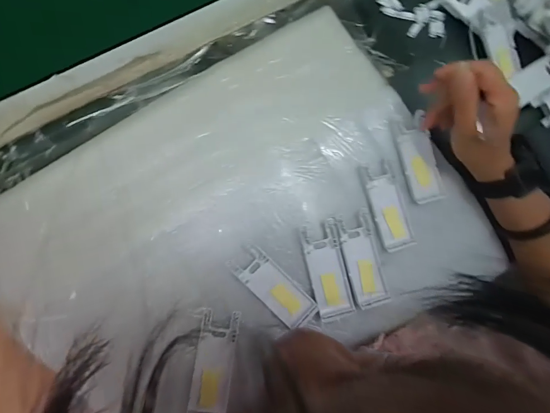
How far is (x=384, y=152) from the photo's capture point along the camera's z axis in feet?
1.266

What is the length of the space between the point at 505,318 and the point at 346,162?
28.2 centimetres

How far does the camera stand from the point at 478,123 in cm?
32.0

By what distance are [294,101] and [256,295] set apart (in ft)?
0.718

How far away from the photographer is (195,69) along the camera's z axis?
0.364 m

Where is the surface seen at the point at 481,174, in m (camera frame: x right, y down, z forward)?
(0.221, -0.034, 0.352)

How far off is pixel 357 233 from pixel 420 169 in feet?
0.356

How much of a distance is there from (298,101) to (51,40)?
581 millimetres

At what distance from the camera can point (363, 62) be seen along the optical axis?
391 mm

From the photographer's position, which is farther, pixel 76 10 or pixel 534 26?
pixel 76 10

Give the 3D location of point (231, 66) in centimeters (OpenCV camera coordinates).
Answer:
(-4.8, -15.6, 36.7)

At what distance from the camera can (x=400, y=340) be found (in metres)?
0.340

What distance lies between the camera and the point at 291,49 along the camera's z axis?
14.86 inches

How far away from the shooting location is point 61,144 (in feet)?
1.123

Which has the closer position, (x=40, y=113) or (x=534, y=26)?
(x=40, y=113)

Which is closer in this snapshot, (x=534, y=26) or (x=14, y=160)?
(x=14, y=160)

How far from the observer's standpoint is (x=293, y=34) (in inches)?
14.99

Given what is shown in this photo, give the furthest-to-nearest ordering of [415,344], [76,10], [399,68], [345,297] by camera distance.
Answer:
[76,10] > [399,68] > [345,297] > [415,344]

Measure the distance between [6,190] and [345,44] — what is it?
15.67 inches

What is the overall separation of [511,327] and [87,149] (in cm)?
53.5

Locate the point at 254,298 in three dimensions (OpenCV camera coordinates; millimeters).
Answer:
(-23, 100, 356)

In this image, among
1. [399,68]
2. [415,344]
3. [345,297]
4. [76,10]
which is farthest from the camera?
[76,10]

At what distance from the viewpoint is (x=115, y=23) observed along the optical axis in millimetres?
705
